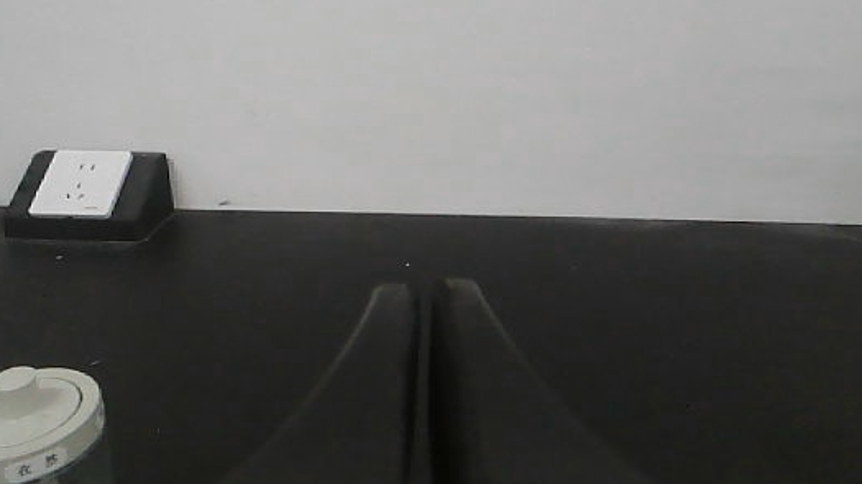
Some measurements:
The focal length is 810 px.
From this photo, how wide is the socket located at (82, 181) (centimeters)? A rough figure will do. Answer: Roughly 9 cm.
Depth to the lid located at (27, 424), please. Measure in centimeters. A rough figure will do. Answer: Roughly 42 cm.
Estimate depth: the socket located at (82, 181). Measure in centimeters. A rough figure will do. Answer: Roughly 86 cm.
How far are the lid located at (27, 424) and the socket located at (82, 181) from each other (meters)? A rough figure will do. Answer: Roughly 0.48 m.
